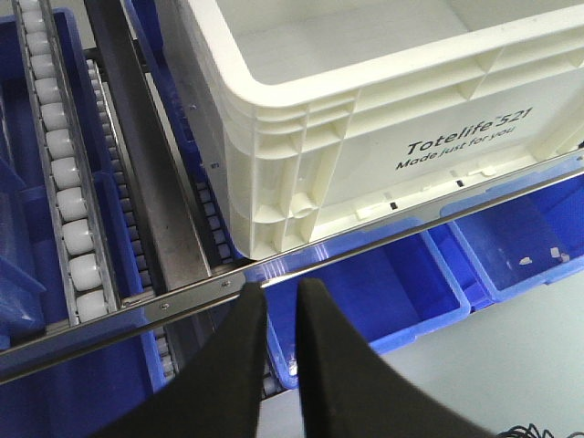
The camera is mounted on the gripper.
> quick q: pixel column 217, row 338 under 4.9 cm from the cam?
Nope
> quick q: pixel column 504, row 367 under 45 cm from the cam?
Nope
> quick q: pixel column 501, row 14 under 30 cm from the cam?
Nope
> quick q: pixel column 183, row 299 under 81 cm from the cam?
Yep
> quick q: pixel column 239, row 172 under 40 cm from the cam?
Yep
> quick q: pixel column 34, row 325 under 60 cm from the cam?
Yep
